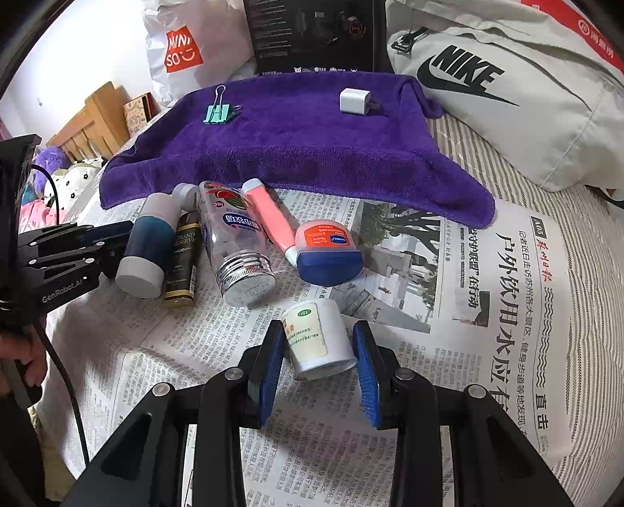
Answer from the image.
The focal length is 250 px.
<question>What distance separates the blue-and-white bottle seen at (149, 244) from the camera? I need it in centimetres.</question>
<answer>13.5cm</answer>
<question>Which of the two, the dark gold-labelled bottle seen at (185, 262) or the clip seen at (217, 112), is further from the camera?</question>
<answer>the clip</answer>
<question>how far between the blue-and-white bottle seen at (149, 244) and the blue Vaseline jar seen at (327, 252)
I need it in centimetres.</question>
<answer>11.5cm</answer>
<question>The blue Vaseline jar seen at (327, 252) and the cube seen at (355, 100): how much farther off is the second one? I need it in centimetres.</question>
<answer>9.7cm</answer>
